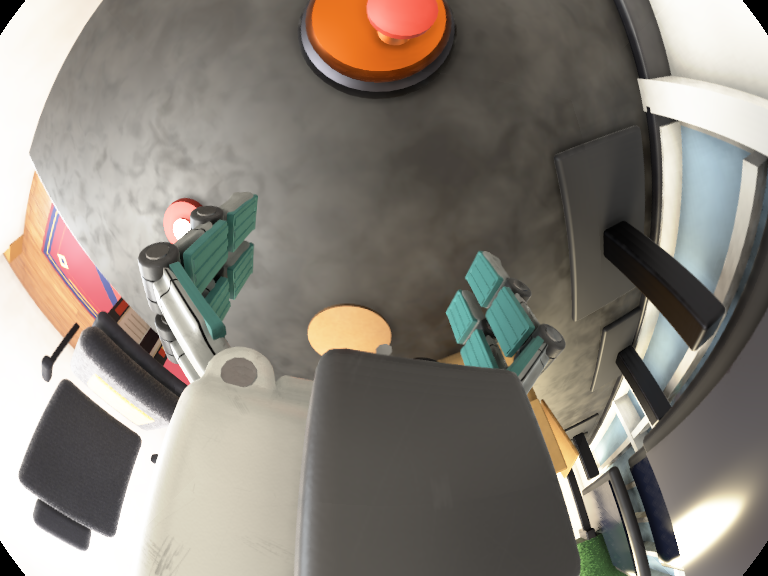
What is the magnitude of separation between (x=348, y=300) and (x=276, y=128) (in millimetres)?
168

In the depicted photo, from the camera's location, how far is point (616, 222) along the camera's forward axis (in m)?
0.212

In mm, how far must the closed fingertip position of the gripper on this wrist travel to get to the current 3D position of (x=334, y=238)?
88

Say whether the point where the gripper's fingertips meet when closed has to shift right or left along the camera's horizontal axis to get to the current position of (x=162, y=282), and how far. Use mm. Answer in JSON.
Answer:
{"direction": "left", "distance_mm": 55}

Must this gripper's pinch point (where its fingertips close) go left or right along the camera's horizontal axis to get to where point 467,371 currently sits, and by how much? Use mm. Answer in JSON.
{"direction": "right", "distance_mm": 23}

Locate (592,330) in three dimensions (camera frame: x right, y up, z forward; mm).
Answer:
(307, -62, 324)

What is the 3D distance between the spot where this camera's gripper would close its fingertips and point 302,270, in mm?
114

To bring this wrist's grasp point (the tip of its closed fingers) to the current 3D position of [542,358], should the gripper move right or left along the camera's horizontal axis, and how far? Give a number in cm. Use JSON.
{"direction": "right", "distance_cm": 7.1}

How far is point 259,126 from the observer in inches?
6.57

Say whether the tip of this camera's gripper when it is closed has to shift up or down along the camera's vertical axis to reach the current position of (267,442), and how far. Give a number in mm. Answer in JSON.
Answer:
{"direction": "down", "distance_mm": 41}

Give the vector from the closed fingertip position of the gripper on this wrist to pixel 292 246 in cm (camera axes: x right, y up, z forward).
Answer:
(-6.8, 2.0, 8.1)

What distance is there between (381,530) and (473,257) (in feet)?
0.809

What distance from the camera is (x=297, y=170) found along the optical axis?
19.1 cm

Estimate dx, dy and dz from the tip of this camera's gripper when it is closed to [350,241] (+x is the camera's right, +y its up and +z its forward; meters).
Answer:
(-0.017, 0.023, 0.081)

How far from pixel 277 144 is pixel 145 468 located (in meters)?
3.383

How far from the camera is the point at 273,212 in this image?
20.9 centimetres

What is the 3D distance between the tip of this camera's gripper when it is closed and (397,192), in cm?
8.5

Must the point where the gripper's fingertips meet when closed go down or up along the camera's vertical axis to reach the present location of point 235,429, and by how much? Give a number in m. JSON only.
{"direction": "down", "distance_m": 0.039}

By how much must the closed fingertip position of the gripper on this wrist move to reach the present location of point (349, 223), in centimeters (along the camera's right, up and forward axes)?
(-1.7, 3.7, 7.2)

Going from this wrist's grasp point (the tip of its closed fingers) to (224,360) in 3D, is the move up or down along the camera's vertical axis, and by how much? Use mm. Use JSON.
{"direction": "down", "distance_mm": 31}
